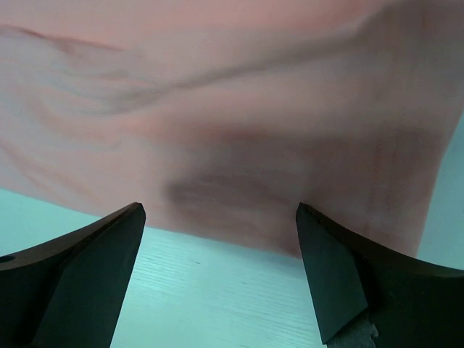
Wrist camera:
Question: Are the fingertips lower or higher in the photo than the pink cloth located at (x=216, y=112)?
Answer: lower

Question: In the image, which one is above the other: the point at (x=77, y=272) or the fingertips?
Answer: the fingertips

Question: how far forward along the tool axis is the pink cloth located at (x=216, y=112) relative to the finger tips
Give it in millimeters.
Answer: 35

